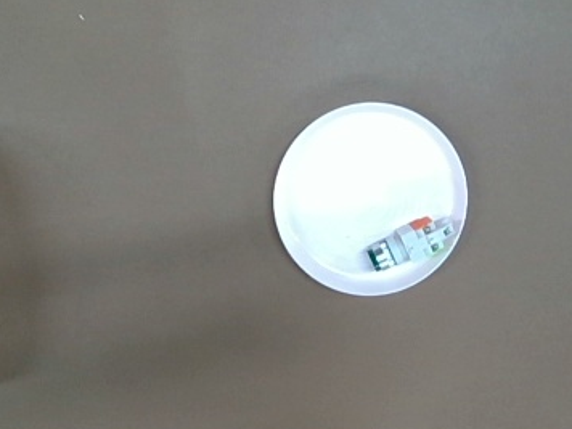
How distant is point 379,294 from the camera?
0.605 meters

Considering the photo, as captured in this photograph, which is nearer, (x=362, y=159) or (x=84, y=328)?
(x=362, y=159)

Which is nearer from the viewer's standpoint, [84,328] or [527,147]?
[527,147]

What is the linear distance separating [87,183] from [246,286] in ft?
0.608

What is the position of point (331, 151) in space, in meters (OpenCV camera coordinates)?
(0.044, -0.059, 0.597)

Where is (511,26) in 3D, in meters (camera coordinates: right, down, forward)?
(0.210, -0.175, 0.580)

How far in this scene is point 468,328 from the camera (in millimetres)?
622

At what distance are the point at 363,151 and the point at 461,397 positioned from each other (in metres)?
0.276

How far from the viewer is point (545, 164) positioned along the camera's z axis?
0.596 metres

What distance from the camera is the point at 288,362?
0.634 m

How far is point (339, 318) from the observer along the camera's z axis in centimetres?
62.5

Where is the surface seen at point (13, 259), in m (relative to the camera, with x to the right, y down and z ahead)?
(-0.273, 0.046, 0.631)

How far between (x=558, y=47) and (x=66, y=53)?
0.462 metres

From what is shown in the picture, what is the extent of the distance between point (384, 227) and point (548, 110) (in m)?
0.191

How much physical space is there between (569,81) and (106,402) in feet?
1.849

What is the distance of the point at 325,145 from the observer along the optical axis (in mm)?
597

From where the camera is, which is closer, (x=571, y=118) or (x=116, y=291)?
(x=571, y=118)

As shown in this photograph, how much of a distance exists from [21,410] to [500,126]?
0.569m

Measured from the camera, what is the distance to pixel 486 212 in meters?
0.605

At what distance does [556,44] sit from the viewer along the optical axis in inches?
22.84

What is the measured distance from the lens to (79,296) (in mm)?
633
